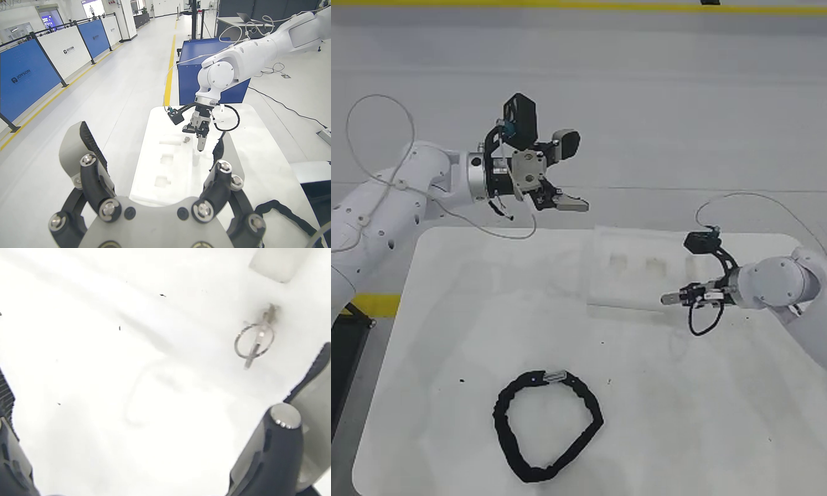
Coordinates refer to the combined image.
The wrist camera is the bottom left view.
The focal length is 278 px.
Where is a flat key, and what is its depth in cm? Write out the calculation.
Pixel: (257, 342)
Edge pixels: (249, 323), (270, 346)
Apparent size = sqrt((270 - 249)^2 + (346 - 323)^2) = 31 px
Real size: about 1.7 cm
Distance = focal length * real size / apparent size = 278 * 1.7 / 31 = 15.2 cm
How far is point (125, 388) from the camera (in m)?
0.24
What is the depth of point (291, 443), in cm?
7.5
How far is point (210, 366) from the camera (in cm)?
20.3
